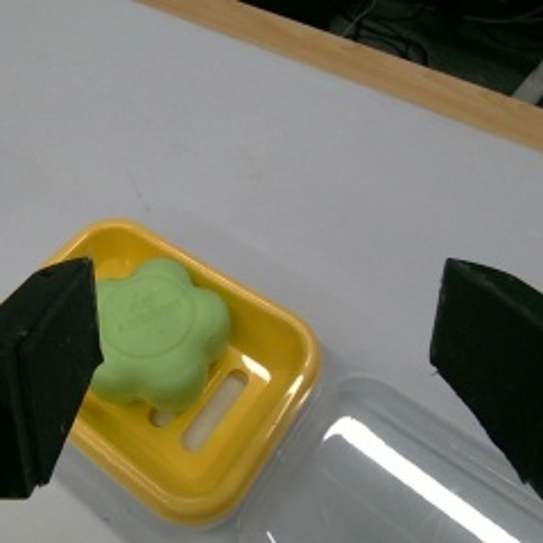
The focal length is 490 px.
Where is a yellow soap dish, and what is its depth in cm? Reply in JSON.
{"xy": [186, 464], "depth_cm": 20.0}
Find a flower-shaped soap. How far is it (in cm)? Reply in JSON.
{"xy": [166, 320], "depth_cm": 19.6}
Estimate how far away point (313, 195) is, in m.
0.295
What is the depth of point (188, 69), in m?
0.373
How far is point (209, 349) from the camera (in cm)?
19.6
